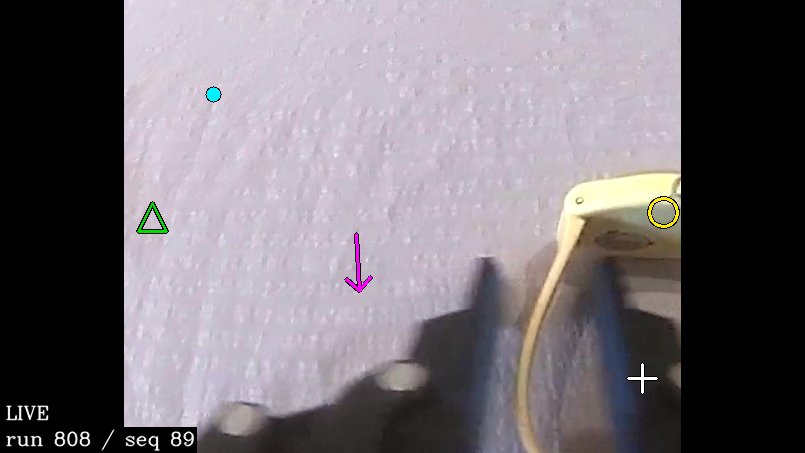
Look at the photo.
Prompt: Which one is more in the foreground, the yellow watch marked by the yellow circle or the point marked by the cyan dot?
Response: The yellow watch marked by the yellow circle.

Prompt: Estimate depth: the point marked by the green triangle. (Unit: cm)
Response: 15.7 cm.

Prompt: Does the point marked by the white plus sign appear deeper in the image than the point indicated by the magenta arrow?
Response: No.

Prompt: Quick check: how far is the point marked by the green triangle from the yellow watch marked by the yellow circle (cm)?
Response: 14.5 cm.

